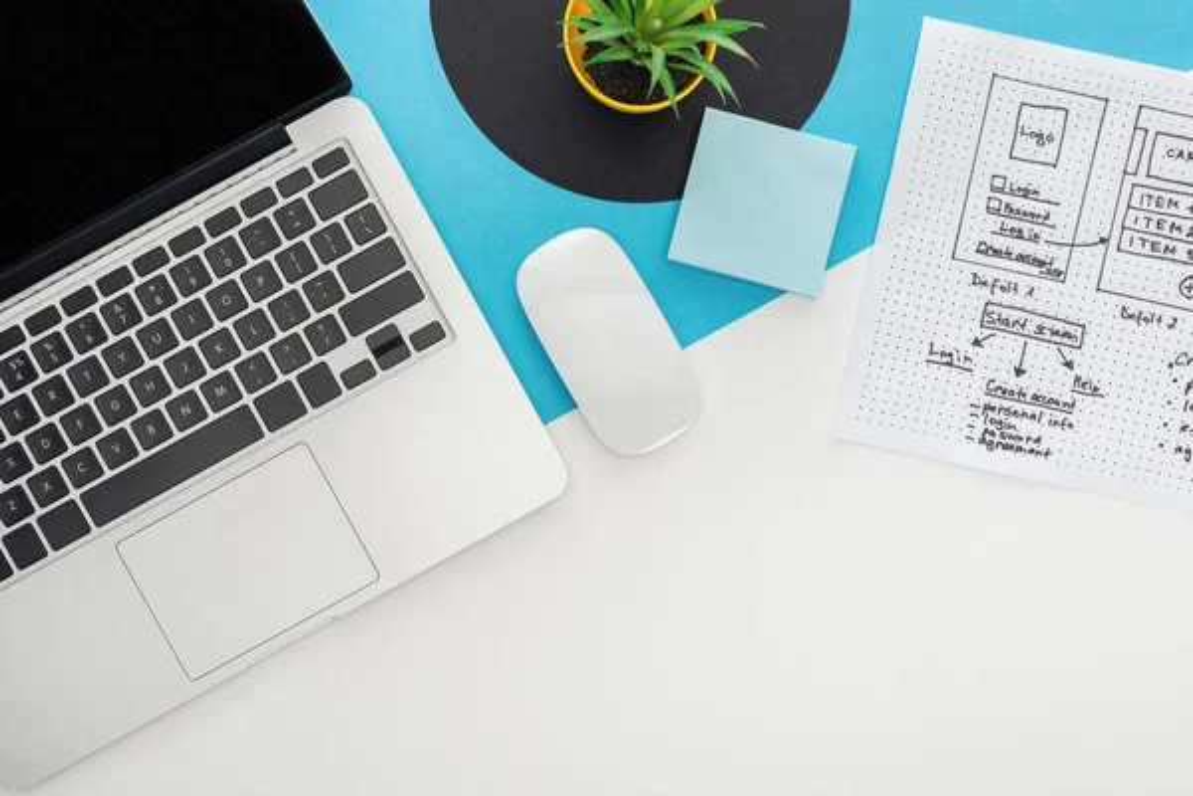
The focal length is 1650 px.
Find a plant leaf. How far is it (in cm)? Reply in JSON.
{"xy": [710, 38], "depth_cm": 74.7}
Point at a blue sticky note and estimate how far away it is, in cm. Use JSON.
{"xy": [762, 203], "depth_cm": 80.5}
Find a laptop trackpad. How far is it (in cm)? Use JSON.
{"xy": [247, 562], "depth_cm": 78.4}
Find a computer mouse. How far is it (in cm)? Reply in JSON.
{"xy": [609, 343], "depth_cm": 79.0}
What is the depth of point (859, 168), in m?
0.814
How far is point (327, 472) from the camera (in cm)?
78.1
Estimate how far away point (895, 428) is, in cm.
81.7
